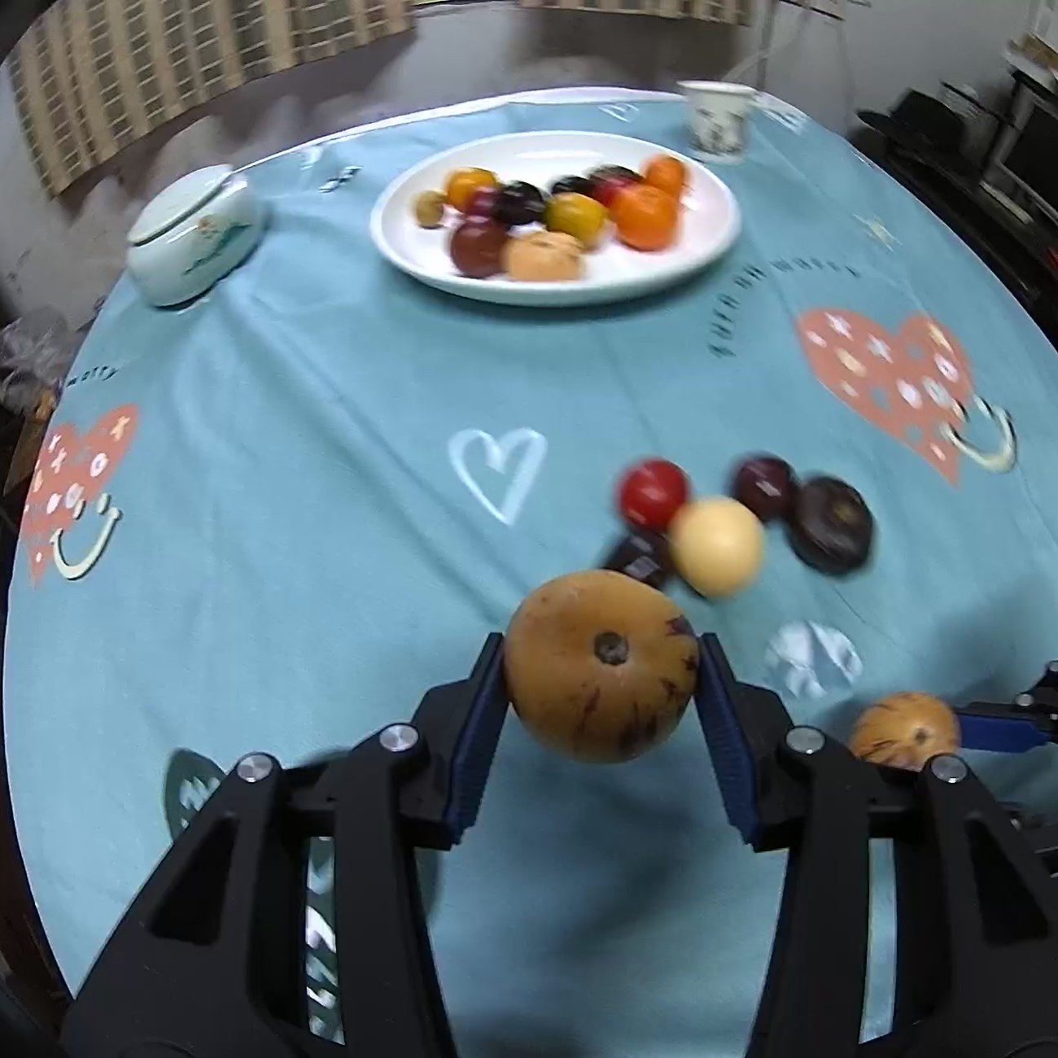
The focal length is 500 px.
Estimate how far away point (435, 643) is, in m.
0.187
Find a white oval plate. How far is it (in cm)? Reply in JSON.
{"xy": [525, 152], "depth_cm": 34.4}
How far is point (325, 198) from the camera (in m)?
0.335
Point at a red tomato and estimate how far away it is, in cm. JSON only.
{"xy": [656, 487], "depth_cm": 19.9}
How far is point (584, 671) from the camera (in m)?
0.098
